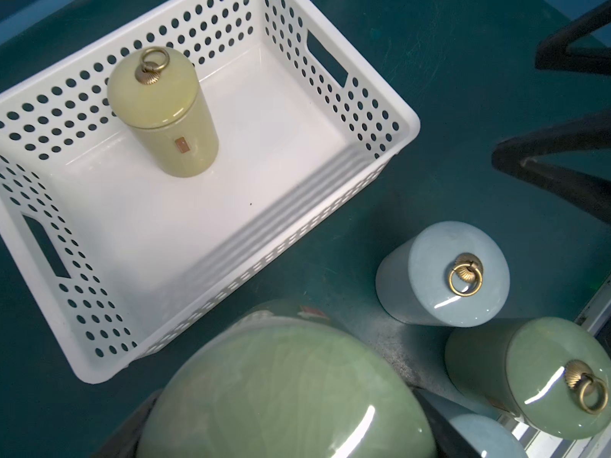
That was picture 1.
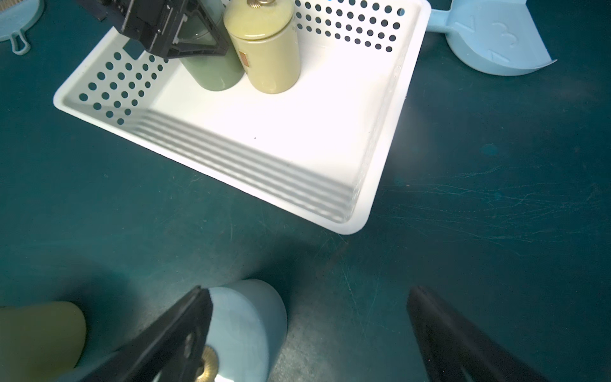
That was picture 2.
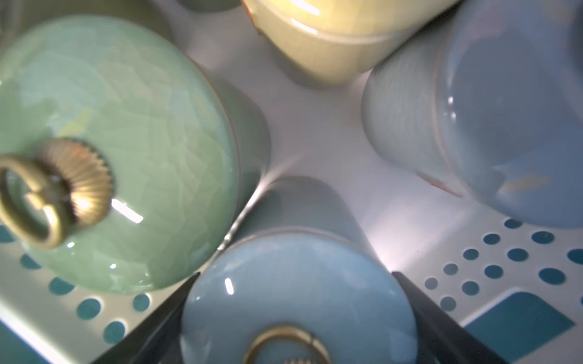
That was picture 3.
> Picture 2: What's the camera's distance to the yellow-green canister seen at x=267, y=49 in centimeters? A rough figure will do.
About 24 centimetres
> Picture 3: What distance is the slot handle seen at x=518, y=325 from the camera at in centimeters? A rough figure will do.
About 10 centimetres
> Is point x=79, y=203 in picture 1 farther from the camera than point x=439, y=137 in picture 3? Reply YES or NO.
YES
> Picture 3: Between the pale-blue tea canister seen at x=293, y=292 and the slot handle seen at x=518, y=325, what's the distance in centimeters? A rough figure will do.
About 13 centimetres
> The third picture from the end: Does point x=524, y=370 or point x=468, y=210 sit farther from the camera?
Point x=468, y=210
